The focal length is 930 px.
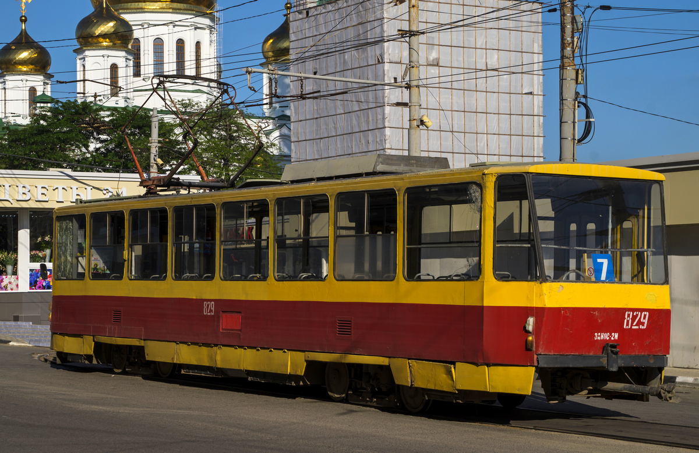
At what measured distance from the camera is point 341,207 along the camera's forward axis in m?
11.9

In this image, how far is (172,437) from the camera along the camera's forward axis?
935cm

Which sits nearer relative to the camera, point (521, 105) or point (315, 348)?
point (315, 348)

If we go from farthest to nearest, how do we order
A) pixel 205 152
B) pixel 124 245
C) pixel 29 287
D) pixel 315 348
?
pixel 205 152 > pixel 29 287 > pixel 124 245 > pixel 315 348

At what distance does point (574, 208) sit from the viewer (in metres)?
10.3

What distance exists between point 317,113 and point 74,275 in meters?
51.1

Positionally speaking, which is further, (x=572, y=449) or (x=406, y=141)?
(x=406, y=141)

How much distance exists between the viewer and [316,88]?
65125mm

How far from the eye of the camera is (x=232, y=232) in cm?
1352

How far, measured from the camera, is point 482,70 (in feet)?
210

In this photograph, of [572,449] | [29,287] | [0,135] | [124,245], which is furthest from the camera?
[0,135]

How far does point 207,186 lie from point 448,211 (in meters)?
6.05

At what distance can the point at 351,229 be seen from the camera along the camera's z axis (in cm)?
1173

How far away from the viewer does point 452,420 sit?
10.8 meters

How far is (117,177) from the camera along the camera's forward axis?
3819cm

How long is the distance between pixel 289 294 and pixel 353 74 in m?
51.6

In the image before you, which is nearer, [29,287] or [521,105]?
[29,287]

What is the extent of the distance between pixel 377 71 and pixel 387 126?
12.1ft

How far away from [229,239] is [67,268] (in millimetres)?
4980

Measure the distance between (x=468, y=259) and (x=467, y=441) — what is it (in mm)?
2123

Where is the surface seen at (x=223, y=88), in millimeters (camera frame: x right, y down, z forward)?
(-2482, -2711, 18328)

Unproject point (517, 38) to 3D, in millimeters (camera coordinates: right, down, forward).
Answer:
(11853, -13291, 65688)

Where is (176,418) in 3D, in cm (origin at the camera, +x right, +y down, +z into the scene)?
(-198, 220, 1067)
